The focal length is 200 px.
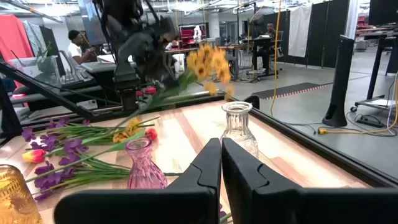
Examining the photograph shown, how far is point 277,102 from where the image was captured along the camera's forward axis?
3576 mm

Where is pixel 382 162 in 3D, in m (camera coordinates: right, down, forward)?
(1.621, 0.435, 1.782)

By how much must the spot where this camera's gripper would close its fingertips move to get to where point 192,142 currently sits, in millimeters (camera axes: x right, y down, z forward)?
(-32, 52, 398)

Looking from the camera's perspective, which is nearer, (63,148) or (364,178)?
(364,178)

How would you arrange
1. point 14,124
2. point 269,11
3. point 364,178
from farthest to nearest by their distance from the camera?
point 269,11, point 14,124, point 364,178

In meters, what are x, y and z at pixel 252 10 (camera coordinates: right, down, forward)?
(1.197, -2.397, 4.639)

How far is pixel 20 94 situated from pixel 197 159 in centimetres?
120.0

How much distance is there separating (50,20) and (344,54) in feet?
17.37

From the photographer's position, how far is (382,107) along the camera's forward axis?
269.1cm

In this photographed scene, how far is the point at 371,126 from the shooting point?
2478 millimetres

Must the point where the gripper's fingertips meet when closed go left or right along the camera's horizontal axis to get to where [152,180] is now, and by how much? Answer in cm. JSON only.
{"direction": "left", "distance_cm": 8.4}

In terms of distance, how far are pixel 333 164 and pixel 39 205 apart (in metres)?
0.53

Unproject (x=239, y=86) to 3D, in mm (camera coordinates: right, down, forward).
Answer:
(903, -633, 4717)

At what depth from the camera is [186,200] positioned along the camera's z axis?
34 mm

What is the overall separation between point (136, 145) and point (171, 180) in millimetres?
126

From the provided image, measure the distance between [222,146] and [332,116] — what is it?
301.2cm

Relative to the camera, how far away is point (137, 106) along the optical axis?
0.74 m

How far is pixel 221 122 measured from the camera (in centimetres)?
61.0

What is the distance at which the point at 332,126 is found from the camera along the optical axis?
2585 mm

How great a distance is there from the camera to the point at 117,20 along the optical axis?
1.252ft

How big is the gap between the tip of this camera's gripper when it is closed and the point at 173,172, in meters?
0.31

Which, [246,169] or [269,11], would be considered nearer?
[246,169]

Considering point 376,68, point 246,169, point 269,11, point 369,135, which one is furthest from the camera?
point 269,11

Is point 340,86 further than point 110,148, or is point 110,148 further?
point 340,86

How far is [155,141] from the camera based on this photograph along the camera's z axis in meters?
0.53

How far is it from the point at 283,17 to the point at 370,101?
3365 millimetres

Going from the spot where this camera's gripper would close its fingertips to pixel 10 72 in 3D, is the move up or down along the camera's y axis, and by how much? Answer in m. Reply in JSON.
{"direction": "up", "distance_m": 0.140}
